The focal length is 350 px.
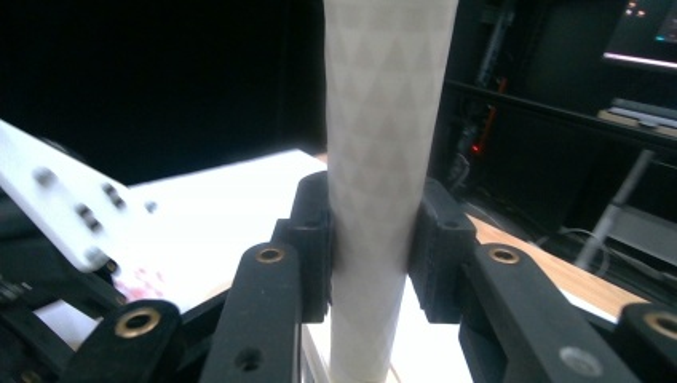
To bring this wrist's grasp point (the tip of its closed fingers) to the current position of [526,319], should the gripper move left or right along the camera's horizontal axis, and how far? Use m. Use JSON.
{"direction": "right", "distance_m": 0.020}

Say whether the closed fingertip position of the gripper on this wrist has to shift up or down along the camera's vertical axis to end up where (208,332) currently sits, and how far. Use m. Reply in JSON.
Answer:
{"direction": "down", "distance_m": 0.021}

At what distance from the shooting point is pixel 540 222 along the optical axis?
5.381 feet

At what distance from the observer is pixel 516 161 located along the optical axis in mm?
1708

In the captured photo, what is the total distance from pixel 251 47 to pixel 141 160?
0.506 m

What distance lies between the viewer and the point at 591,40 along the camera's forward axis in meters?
1.418

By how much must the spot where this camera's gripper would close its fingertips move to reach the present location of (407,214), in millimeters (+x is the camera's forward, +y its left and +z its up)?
(-30, -8, 1)

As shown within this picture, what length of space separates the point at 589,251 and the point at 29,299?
5.516 feet

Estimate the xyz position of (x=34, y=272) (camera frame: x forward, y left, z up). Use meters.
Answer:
(0.148, 0.130, -0.035)

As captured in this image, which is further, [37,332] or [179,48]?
[179,48]

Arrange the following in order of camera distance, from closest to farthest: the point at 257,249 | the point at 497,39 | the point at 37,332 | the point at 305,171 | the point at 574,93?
the point at 257,249 < the point at 37,332 < the point at 305,171 < the point at 574,93 < the point at 497,39

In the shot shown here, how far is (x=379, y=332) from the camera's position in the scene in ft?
0.332

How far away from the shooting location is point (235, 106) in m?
1.176

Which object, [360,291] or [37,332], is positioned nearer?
[360,291]

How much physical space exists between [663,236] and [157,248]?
1.651 meters

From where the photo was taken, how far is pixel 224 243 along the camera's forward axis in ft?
1.157

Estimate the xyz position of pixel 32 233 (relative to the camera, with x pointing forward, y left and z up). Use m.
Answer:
(0.139, 0.124, -0.017)

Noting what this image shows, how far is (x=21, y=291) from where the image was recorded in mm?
160

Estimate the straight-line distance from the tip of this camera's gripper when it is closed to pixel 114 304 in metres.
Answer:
0.184

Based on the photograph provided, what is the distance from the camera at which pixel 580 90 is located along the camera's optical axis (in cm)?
148.5

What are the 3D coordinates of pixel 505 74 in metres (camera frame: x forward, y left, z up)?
(1.773, -0.860, 0.602)

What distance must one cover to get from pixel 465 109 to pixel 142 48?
1488mm

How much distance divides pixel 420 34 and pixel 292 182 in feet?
1.432

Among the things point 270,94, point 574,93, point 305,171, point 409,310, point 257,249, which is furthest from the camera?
point 574,93

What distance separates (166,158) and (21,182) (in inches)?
39.39

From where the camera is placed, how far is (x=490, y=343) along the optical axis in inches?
2.72

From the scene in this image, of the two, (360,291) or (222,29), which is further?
(222,29)
